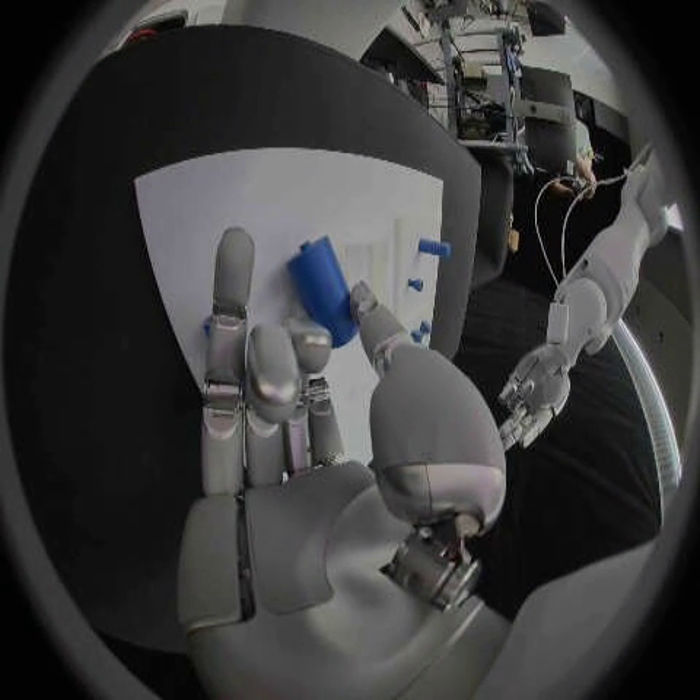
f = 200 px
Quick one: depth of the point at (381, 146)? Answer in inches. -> About 6.3 in
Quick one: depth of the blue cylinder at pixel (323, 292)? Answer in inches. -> About 4.9 in
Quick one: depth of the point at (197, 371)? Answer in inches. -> About 4.2 in
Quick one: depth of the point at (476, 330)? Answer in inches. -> About 59.8 in
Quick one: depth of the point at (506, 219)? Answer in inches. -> About 37.2 in
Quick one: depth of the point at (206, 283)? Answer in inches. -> About 3.9 in
